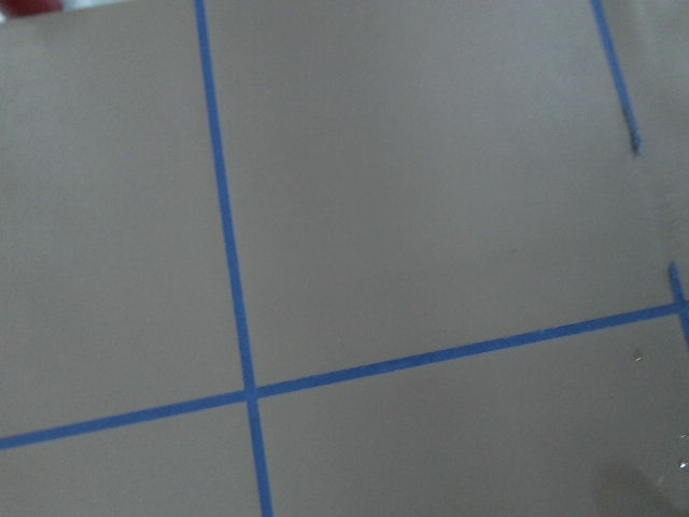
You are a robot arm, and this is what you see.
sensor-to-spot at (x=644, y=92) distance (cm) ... 49.1
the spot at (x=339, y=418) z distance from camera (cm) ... 43.6
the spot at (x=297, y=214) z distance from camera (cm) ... 46.6
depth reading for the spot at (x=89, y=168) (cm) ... 47.1
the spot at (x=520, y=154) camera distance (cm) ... 47.9
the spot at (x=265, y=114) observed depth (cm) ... 48.2
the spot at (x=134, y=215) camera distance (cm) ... 46.4
